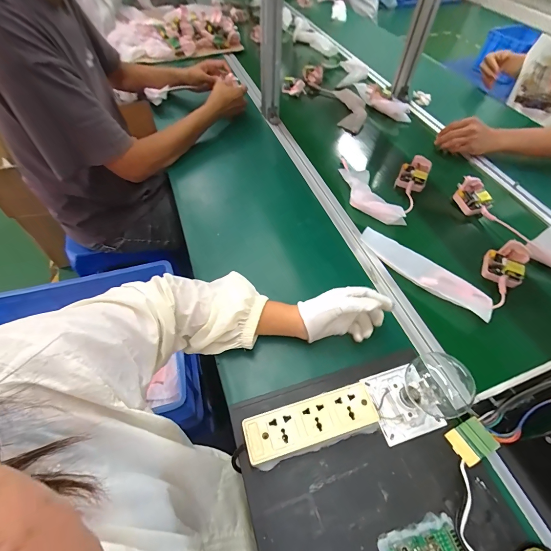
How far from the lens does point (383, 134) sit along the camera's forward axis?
40.33 inches

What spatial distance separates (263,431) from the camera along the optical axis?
1.213 ft

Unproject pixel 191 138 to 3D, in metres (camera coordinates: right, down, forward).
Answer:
(-0.212, -0.346, 0.755)

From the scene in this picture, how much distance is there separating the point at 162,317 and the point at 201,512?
0.867 feet

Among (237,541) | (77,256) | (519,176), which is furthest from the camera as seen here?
(77,256)

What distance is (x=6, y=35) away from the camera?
1.592 ft

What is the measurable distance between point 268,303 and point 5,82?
0.619 m

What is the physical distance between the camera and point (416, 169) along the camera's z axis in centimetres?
70.3

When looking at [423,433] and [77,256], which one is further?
[77,256]

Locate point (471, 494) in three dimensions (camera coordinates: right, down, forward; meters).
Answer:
(0.231, 0.259, 0.353)

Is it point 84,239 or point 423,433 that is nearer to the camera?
point 423,433

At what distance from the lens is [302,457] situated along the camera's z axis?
37.8cm

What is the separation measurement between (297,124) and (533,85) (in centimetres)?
78.6

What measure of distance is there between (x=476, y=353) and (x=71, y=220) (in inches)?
39.29

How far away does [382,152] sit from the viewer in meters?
1.055

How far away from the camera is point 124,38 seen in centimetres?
104.0

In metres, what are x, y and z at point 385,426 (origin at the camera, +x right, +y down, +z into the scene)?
(0.147, 0.201, 0.398)

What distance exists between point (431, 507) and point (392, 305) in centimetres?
24.6

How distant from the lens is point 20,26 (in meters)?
0.508

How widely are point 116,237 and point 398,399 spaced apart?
0.845 m

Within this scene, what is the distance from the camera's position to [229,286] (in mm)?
451

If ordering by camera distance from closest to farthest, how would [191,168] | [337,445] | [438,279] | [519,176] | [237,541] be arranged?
[337,445], [237,541], [438,279], [191,168], [519,176]
